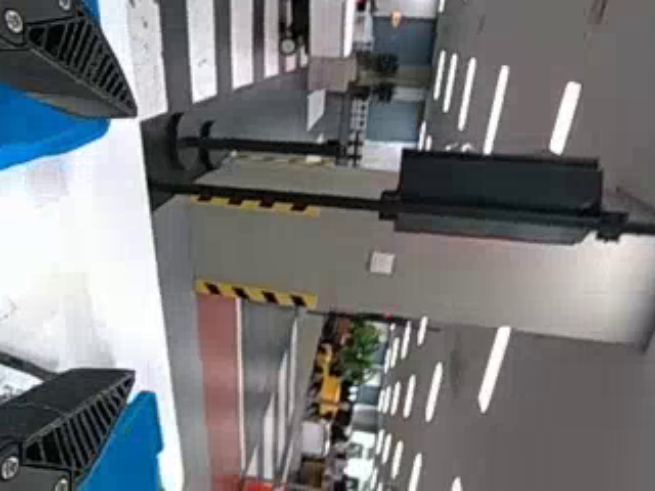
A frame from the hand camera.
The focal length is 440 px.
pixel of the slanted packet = no slanted packet visible
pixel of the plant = (363, 346)
